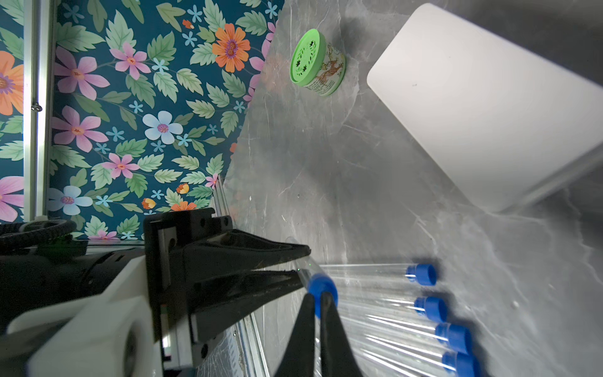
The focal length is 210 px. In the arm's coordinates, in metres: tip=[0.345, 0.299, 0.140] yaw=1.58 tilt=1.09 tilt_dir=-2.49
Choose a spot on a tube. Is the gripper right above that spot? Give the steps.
Tube: pixel (419, 274)
Spot straight below the gripper: (424, 286)
Gap right in the picture ≈ -0.001 m
Gap up in the picture ≈ 0.008 m
Picture right, in the arm's axes = (cos(yaw), sin(yaw)) = (cos(1.58), sin(1.58)) = (-0.009, 1.000)
Picture up, in the arm's axes = (-sin(yaw), cos(yaw)) = (-1.000, -0.009)
Move = gap right * picture right + gap up * picture up = -0.001 * (-0.009, 1.000) + 0.008 * (-1.000, -0.009) = (-0.008, -0.001) m
New position = tip + move = (0.345, 0.299) + (-0.008, -0.001) = (0.337, 0.298) m
Length of the move = sqrt((-0.008)^2 + (-0.001)^2) = 0.008 m
Lined up (within 0.02 m)? 0.008 < 0.02, so yes
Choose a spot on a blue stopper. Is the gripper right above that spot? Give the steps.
Blue stopper: pixel (434, 305)
Spot straight below the gripper: (424, 286)
Gap right in the picture ≈ 0.007 m
Gap up in the picture ≈ -0.012 m
Picture right, in the arm's axes = (cos(yaw), sin(yaw)) = (cos(1.58), sin(1.58)) = (-0.009, 1.000)
Picture up, in the arm's axes = (-sin(yaw), cos(yaw)) = (-1.000, -0.009)
Move = gap right * picture right + gap up * picture up = 0.007 * (-0.009, 1.000) + (-0.012) * (-1.000, -0.009) = (0.012, 0.007) m
New position = tip + move = (0.345, 0.299) + (0.012, 0.007) = (0.357, 0.306) m
Length of the move = sqrt(0.012^2 + 0.007^2) = 0.014 m
Lined up (within 0.02 m)? 0.014 < 0.02, so yes
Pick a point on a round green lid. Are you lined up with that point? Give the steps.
Round green lid: pixel (308, 55)
Spot straight below the gripper: (424, 286)
Gap right in the picture ≈ -0.086 m
Gap up in the picture ≈ 0.254 m
Picture right, in the arm's axes = (cos(yaw), sin(yaw)) = (cos(1.58), sin(1.58)) = (-0.009, 1.000)
Picture up, in the arm's axes = (-sin(yaw), cos(yaw)) = (-1.000, -0.009)
Move = gap right * picture right + gap up * picture up = -0.086 * (-0.009, 1.000) + 0.254 * (-1.000, -0.009) = (-0.253, -0.088) m
New position = tip + move = (0.345, 0.299) + (-0.253, -0.088) = (0.092, 0.211) m
Length of the move = sqrt((-0.253)^2 + (-0.088)^2) = 0.268 m
Lined up (within 0.02 m)? 0.268 >= 0.02, so no
